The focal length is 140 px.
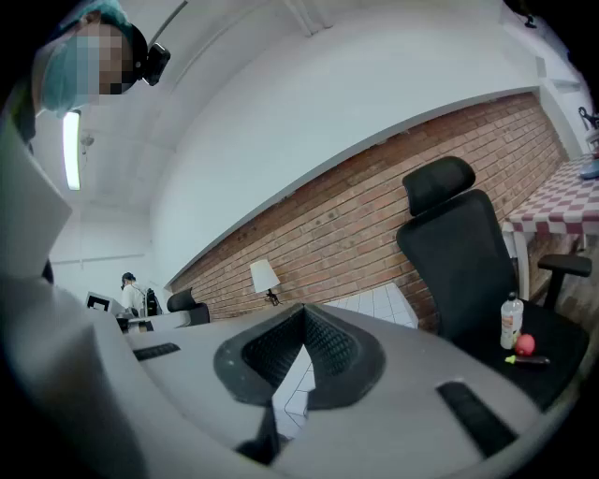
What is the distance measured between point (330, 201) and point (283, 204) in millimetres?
312

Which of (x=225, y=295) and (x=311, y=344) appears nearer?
(x=311, y=344)

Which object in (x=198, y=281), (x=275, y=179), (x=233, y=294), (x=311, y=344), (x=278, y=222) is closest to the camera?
(x=311, y=344)

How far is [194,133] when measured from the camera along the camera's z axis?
1203 mm

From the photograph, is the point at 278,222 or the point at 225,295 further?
the point at 225,295

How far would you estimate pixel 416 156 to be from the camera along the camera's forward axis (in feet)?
1.846

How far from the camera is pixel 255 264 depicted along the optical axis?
2.679 ft

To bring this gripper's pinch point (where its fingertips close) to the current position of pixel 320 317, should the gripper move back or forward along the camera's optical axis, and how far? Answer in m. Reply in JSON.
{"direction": "back", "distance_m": 0.020}

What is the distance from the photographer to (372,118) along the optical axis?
1.708ft

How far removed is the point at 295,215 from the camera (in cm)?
86.9

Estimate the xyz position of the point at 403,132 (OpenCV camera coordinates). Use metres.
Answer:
(0.556, -0.577, 0.572)

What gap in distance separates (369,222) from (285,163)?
1.793 ft

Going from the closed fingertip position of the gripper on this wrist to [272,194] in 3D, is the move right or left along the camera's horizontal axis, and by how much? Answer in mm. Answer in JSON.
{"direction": "left", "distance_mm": 159}

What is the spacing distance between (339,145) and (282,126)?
396 mm

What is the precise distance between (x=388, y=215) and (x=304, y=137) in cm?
60.1

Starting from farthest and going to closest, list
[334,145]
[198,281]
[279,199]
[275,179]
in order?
[198,281], [279,199], [275,179], [334,145]

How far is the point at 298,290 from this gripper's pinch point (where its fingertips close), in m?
0.827

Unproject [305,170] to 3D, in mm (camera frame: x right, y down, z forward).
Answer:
(15, -336, 677)

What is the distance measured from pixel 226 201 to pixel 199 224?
0.431 metres

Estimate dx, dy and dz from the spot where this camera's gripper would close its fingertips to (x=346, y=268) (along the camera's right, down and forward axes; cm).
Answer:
(25.0, 12.2, 64.4)

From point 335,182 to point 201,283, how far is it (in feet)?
5.764

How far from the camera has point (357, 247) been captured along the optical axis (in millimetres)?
722

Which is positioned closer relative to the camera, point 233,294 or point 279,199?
point 279,199

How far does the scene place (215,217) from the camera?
99.5 centimetres

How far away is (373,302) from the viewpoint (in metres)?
0.534

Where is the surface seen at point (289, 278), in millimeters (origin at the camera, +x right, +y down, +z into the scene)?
(-84, 269, 902)

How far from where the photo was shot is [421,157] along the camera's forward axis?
552 millimetres
